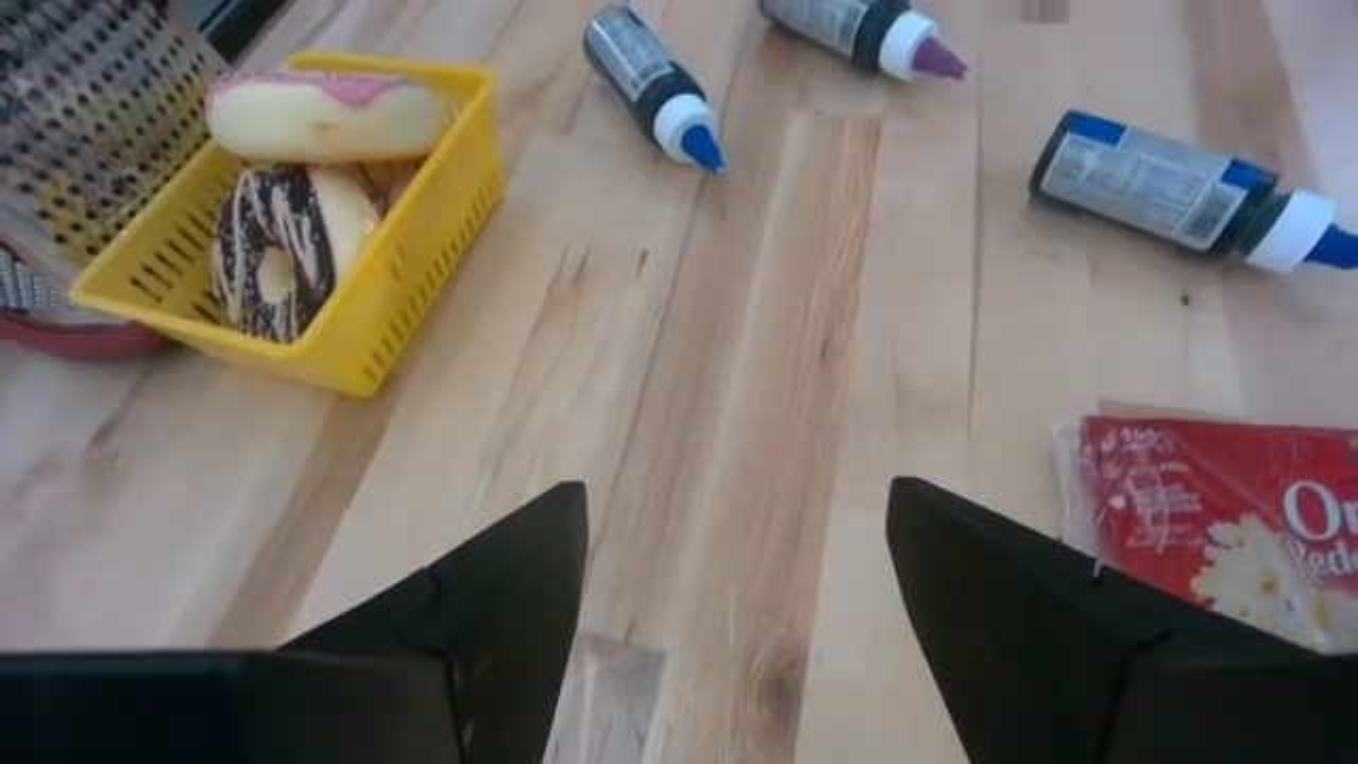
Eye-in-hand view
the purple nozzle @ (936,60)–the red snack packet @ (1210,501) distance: 22.5 cm
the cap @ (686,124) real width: 2.7 cm
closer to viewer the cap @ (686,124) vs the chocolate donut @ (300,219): the chocolate donut
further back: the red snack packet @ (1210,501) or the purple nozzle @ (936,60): the purple nozzle
